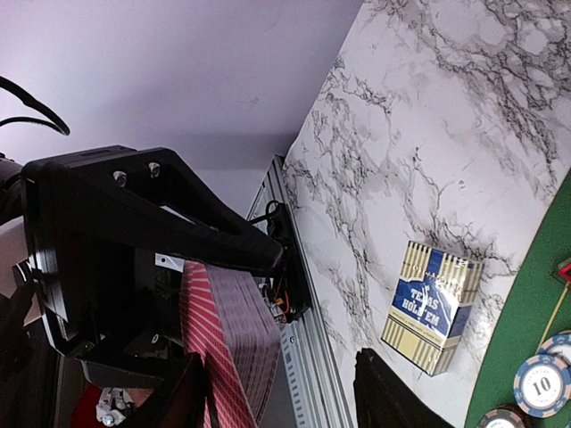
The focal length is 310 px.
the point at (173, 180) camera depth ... 5.0 inches
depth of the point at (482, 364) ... 6.4 inches
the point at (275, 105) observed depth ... 20.9 inches
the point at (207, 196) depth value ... 4.9 inches
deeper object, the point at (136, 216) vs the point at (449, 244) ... the point at (449, 244)
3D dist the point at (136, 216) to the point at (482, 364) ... 8.9 inches
